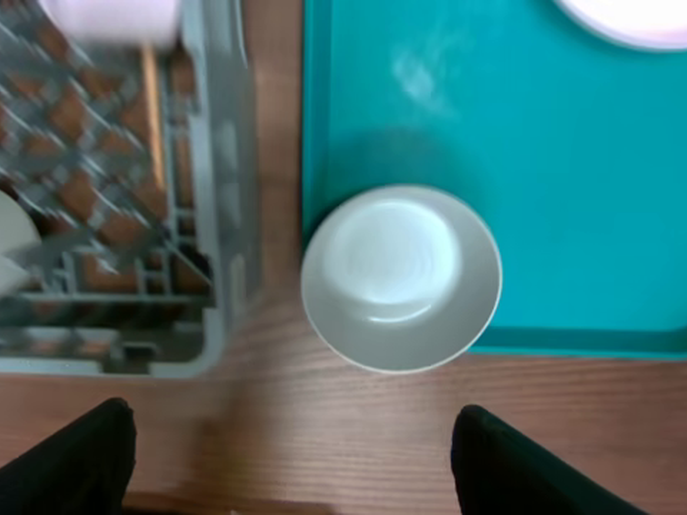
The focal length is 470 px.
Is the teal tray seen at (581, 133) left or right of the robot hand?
Right
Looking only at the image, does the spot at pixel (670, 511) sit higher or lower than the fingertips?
Lower
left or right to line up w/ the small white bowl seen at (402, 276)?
Right
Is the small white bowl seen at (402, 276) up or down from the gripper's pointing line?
Down
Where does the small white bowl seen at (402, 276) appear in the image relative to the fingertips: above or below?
Above
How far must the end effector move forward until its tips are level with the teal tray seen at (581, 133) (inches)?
Approximately 9.0 in
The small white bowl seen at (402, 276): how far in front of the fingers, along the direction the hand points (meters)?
Approximately 0.216 m
